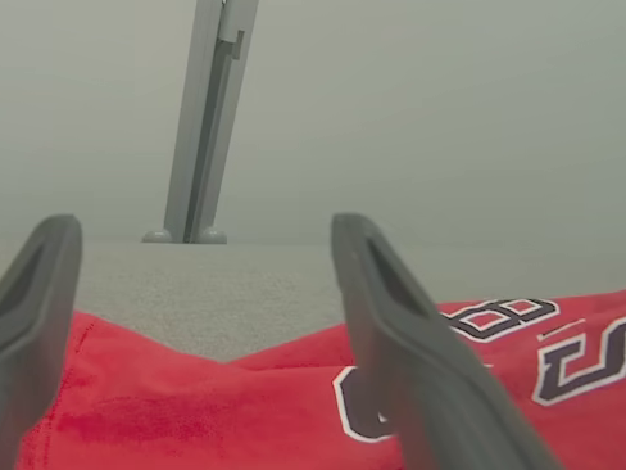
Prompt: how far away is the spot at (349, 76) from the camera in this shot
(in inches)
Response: 31.5 in.

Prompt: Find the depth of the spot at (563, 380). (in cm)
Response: 27.3 cm.

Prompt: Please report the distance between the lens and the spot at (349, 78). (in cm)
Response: 80.1 cm.

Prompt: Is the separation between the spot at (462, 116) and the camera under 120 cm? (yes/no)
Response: Yes.

